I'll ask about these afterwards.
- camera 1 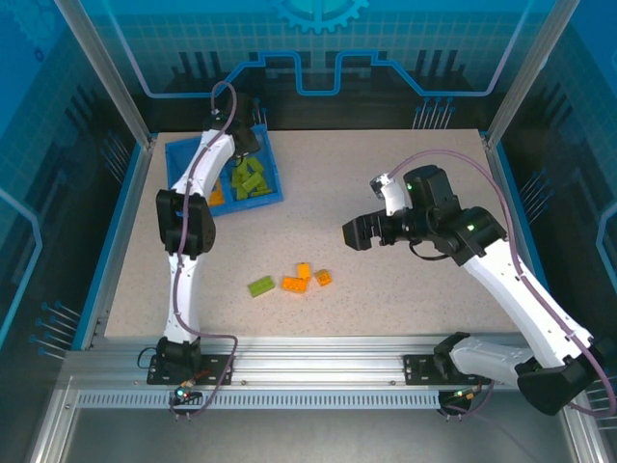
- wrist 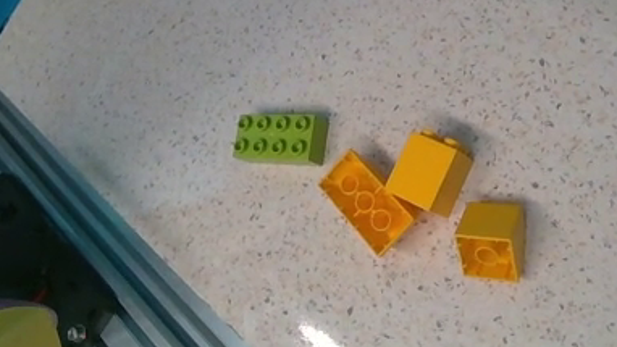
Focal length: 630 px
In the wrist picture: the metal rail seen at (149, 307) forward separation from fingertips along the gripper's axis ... 28.4 centimeters.
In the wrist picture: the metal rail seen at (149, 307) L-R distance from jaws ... Left: 16.0 centimeters.
